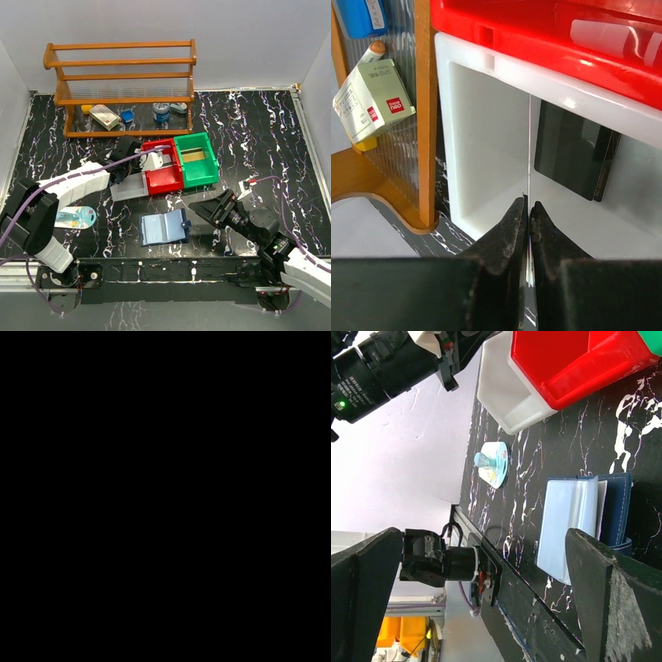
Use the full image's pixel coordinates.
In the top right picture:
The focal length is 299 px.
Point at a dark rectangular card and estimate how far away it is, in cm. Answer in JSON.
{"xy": [574, 149], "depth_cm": 20.4}
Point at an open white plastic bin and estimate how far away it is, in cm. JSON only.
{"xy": [477, 132], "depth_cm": 16.2}
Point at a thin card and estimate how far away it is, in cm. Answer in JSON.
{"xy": [529, 145], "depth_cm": 21.3}
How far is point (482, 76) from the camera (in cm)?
14.7
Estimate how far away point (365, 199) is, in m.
0.626
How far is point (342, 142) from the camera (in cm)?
47.0
